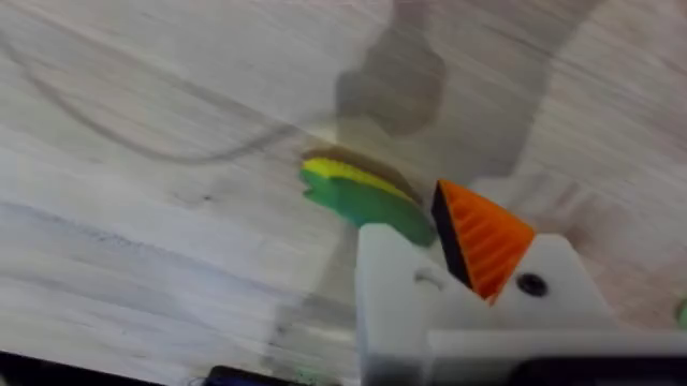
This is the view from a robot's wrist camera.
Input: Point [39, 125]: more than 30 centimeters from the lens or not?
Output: no
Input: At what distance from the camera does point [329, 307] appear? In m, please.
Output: 0.309
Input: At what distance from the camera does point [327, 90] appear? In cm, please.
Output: 21.0
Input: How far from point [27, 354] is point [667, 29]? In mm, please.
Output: 512
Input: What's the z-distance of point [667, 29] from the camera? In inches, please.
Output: 7.5
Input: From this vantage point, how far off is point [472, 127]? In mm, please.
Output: 222
